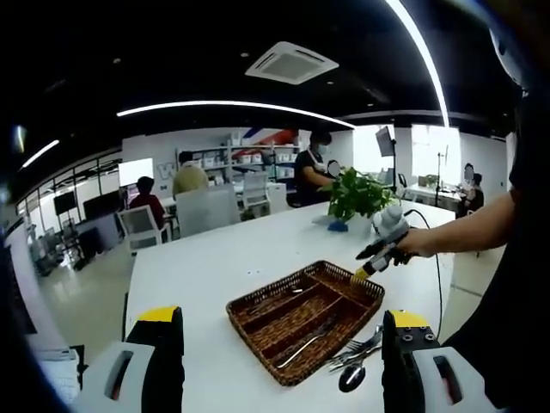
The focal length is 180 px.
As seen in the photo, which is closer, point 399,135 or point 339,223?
point 339,223

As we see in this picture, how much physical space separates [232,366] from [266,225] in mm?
882

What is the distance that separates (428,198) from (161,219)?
4.119m

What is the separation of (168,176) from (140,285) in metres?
4.448

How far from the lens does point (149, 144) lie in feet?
11.233

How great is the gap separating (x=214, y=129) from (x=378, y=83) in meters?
4.253

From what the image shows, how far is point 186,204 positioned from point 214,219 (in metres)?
0.232

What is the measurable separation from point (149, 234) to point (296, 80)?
2.802 metres

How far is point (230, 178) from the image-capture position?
4.555 meters

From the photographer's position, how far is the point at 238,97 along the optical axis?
3.118 metres

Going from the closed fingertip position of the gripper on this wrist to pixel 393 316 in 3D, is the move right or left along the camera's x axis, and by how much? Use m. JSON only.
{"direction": "right", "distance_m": 0.068}

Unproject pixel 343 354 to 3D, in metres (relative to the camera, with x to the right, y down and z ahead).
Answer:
(0.125, 0.280, 0.297)

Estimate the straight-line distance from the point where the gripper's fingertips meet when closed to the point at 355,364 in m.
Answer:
0.315

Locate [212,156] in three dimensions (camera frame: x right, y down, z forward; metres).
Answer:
(-1.901, -1.748, 4.288)

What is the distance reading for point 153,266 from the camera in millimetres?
648

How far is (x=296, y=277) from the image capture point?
0.536m

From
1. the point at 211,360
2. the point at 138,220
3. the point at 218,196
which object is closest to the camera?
the point at 211,360

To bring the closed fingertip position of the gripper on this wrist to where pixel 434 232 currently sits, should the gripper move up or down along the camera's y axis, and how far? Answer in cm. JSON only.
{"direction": "up", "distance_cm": 2.9}

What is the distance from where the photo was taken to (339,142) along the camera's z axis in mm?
5685

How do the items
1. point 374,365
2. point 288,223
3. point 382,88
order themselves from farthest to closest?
point 382,88 > point 288,223 > point 374,365

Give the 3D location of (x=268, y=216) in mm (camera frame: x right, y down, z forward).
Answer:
(-116, -43, 1300)

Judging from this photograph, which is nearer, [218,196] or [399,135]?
[218,196]

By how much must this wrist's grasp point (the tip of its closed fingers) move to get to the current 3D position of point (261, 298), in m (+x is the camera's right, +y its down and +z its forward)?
(-0.061, 0.162, 0.346)

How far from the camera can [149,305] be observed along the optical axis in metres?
0.416

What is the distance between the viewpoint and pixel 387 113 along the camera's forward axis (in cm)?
361.8

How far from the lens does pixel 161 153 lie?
12.103 ft

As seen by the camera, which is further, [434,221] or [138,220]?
[138,220]
